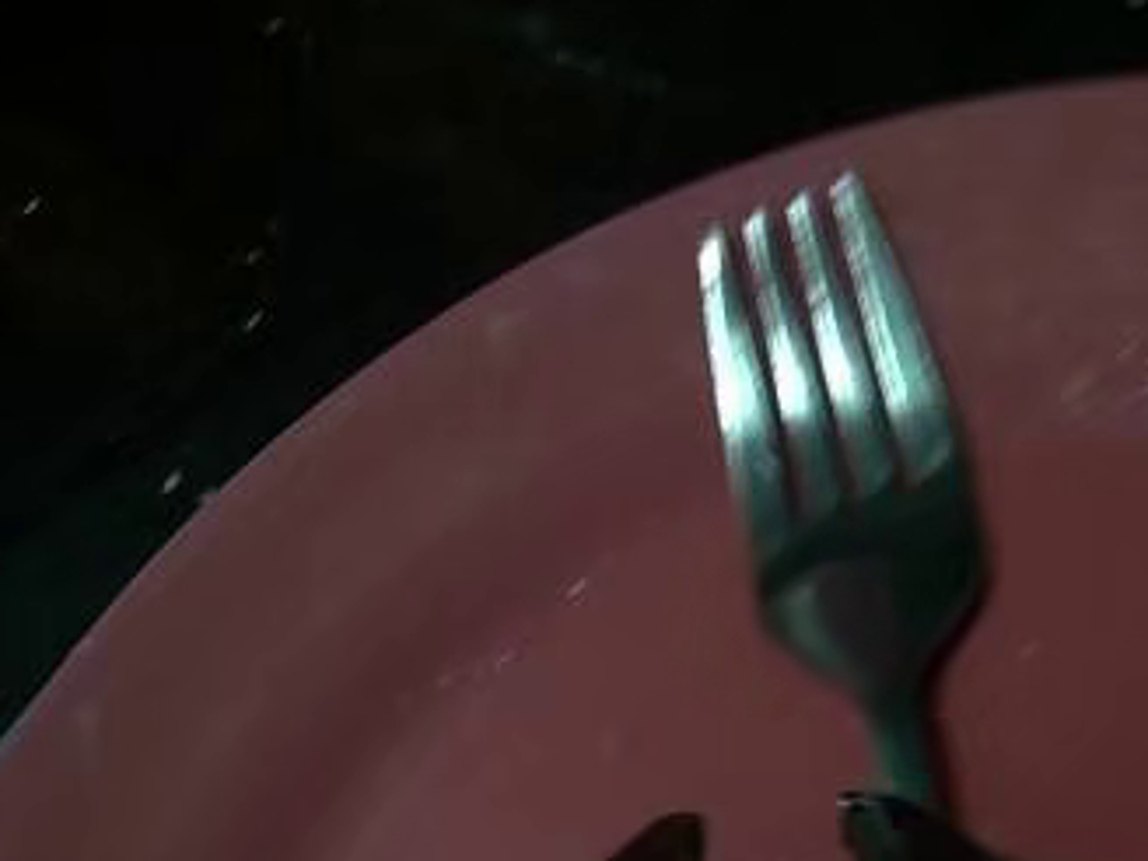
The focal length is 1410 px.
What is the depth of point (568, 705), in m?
0.15
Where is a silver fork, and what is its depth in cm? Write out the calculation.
Position in the image: (834, 418)
Opposite edges: (745, 524), (963, 471)
Size in the image = √((963 - 745)² + (524 - 471)²) = 224 px
Actual size ≈ 2.3 cm
Distance from the camera = focal length × actual size / size in the image = 1410 × 2.3 / 224 = 14.5 cm
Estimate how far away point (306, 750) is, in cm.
15.2
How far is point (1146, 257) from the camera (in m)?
0.14
